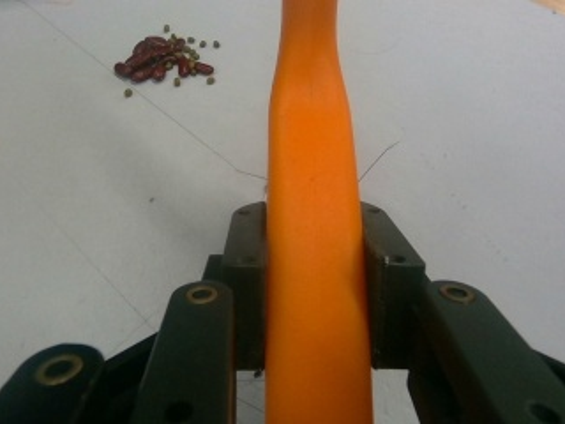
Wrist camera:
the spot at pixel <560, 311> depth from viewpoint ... 20 centimetres.
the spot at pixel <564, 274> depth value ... 21 centimetres.
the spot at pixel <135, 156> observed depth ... 23 centimetres.
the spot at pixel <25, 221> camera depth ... 20 centimetres.
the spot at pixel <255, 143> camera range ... 24 centimetres.
